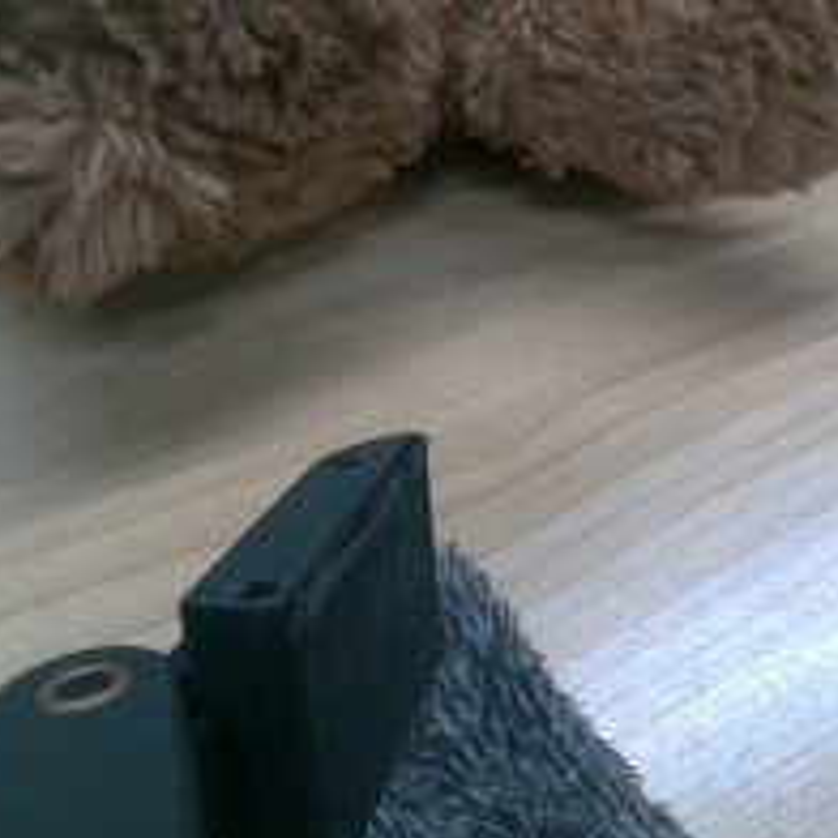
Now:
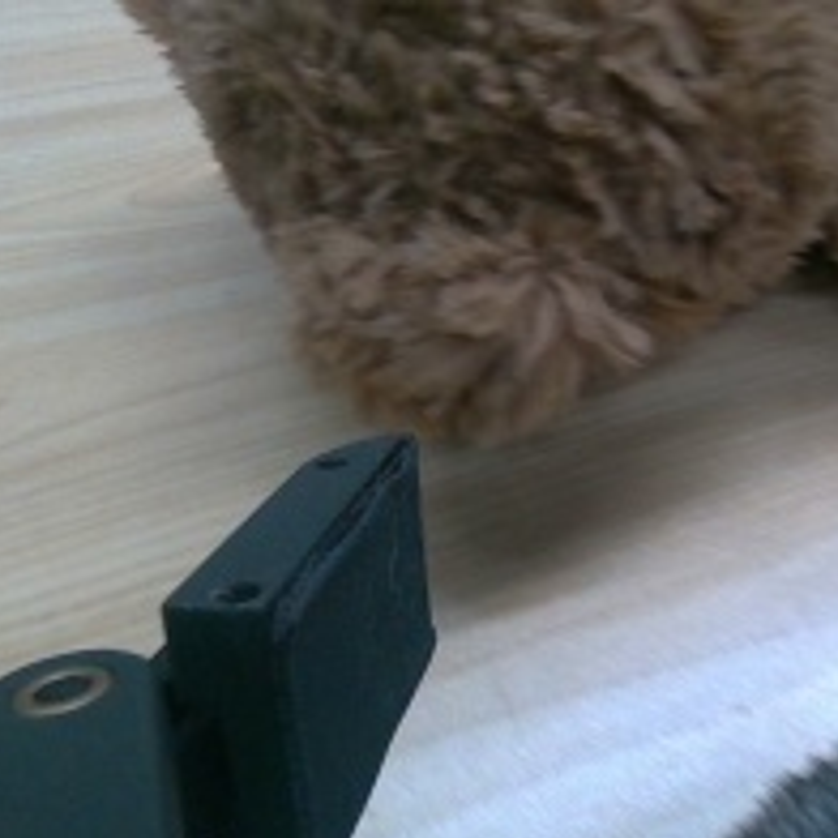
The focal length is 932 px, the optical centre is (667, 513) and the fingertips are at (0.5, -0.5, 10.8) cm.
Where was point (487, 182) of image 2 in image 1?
[20, 31]
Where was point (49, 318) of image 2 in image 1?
out of view
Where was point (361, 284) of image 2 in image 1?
out of view
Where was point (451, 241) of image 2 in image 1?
out of view
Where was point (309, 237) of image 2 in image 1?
out of view
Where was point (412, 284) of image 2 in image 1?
out of view
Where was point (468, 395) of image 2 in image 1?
[32, 243]
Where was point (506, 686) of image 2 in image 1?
[139, 545]
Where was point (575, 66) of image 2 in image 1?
out of view
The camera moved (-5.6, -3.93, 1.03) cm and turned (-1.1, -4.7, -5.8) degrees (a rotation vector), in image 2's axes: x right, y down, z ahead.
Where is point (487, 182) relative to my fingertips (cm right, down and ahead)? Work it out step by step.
Same point in image 1: (20, 31)
Lens distortion: small
Without the rotation = (20, 31) rotated by (1.1, 4.7, 5.8) degrees = (171, -24)
Shift in x = 171 - 487 = -316 px
Pixels from centre = 171 - 667 = -496 px
Depth = (focal length * move right - pixels from centre * move ahead) / shift = (932 * (-5.6) - (-496) * 1.03) / (-316) = (-5219.2 - (-510.88)) / (-316) = -4708.32 / (-316) = 14.9 cm
Right of the camera = (x - centre x) * depth / focal length = (487 - 667) * 14.9 / 932 = -2.9 cm
Down from the camera = (y - centre y) * depth / focal length = (182 - 513) * 14.9 / 932 = -5.3 cm
Offset = (right, down, depth) - fingertips = (-2.9, -5.3, 14.9) - (0.5, -0.5, 10.8) = (-3.4, -4.8, 4.1) cm
Between the fingers? no
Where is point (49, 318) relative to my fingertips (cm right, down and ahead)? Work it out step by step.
Same point in image 1: out of view, so can't triangulate
Estimated depth ≈ 21.1 cm
Right of the camera ≈ -14.2 cm
Down from the camera ≈ -4.5 cm
Offset = (right, down, depth) - fingertips = (-14.2, -4.5, 21.1) - (0.5, -0.5, 10.8) = (-14.7, -4.0, 10.3) cm
Between the fingers? no
